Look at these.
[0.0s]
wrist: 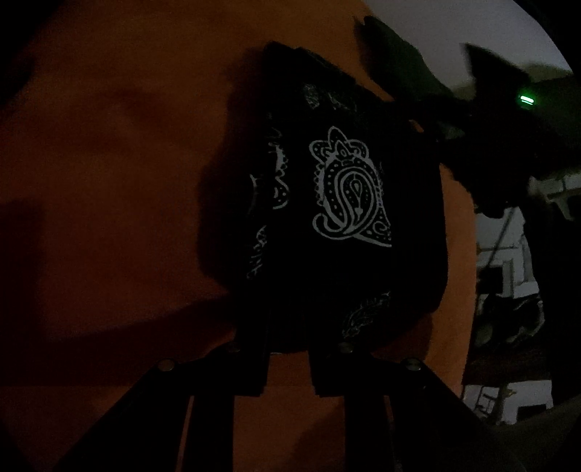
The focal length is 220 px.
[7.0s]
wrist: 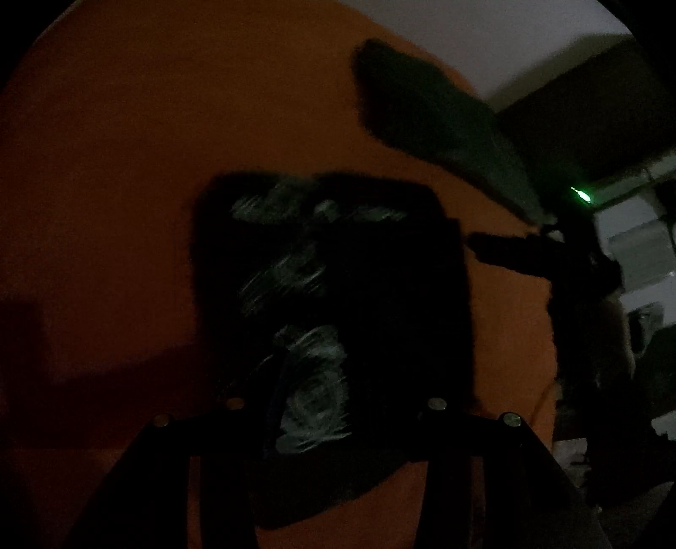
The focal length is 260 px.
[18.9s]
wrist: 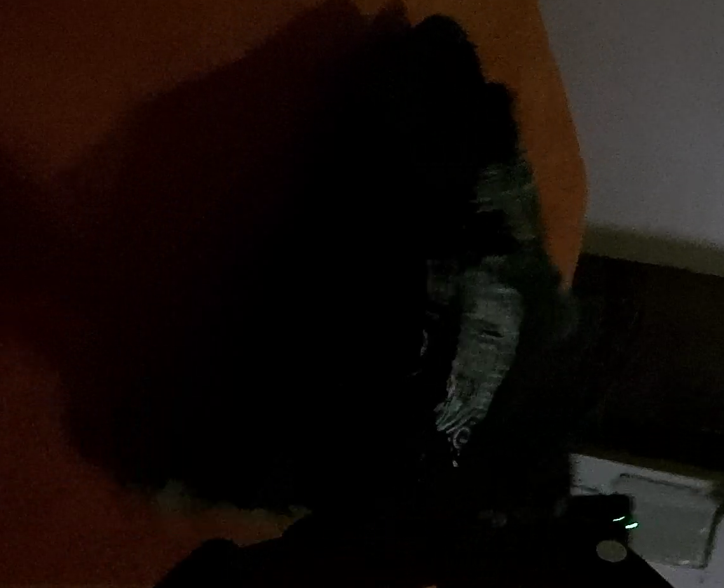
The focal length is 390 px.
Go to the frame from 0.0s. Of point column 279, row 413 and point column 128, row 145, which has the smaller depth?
point column 128, row 145
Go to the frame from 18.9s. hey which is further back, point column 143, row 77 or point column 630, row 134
point column 630, row 134
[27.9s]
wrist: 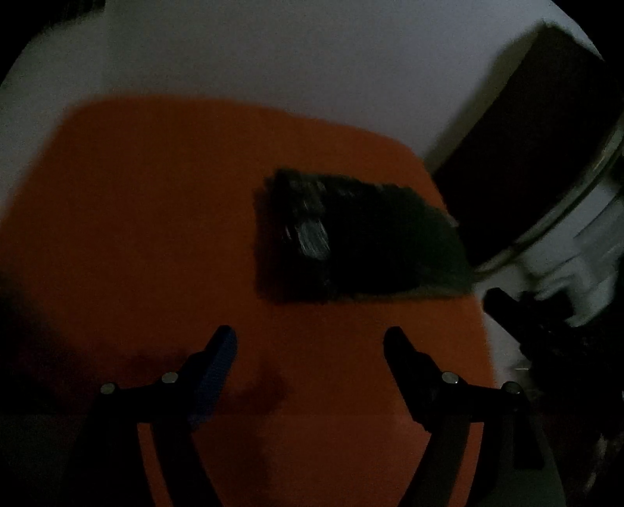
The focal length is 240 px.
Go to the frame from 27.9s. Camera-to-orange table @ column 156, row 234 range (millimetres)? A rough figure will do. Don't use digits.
three hundred sixty-three millimetres
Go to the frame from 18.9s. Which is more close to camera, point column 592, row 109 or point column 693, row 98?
point column 693, row 98
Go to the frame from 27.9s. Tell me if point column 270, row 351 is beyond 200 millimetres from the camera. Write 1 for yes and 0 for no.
1
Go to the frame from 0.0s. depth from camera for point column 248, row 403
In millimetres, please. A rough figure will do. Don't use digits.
one hundred fifty-six millimetres
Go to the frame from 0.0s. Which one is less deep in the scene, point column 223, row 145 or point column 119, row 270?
point column 119, row 270
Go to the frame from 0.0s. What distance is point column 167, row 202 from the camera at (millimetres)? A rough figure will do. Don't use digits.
one hundred forty-four millimetres
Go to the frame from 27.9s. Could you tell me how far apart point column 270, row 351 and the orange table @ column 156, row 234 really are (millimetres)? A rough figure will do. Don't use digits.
two hundred eighty-two millimetres
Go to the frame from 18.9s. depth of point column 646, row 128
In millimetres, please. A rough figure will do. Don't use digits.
eight hundred sixty-one millimetres
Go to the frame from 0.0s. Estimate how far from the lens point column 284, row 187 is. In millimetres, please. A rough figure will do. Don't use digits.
one hundred fifteen millimetres
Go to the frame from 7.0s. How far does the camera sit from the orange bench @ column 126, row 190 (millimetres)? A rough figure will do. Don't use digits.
one hundred twenty-nine millimetres
